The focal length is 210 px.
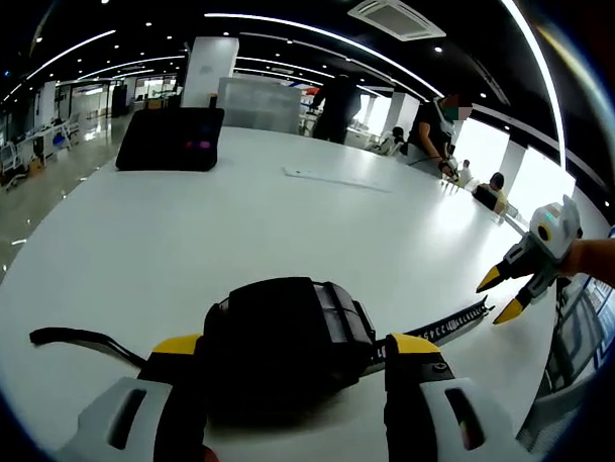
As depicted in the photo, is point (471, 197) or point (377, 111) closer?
point (471, 197)

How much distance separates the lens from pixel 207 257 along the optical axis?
0.205m

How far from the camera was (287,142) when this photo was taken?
79.6cm

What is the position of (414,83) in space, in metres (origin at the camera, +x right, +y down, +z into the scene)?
(2.732, -3.773, 3.966)

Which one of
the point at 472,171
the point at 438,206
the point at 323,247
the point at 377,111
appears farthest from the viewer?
the point at 377,111

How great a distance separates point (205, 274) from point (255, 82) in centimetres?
112.7

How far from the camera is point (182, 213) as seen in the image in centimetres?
25.5

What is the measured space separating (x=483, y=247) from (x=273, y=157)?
661mm

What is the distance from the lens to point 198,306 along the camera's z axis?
6.11 inches

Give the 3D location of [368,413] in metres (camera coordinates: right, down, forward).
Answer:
(0.046, 0.133, 0.109)

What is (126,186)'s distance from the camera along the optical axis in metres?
0.278

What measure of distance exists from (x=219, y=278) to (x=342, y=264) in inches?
5.49

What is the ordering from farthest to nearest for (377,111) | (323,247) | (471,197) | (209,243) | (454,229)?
(377,111)
(471,197)
(454,229)
(323,247)
(209,243)

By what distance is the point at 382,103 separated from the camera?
5300mm

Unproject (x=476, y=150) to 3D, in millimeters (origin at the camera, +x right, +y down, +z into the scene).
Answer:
(4113, -2008, 3716)

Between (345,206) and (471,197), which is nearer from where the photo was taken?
(345,206)

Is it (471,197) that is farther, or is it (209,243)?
(471,197)

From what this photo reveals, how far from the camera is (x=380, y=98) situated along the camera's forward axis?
17.383 feet

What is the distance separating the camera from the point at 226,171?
1.330ft

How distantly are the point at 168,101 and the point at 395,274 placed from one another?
19.563 feet

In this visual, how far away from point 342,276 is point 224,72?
5.628 m

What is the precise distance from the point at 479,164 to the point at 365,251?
18.211ft

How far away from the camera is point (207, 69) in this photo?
3.527 metres
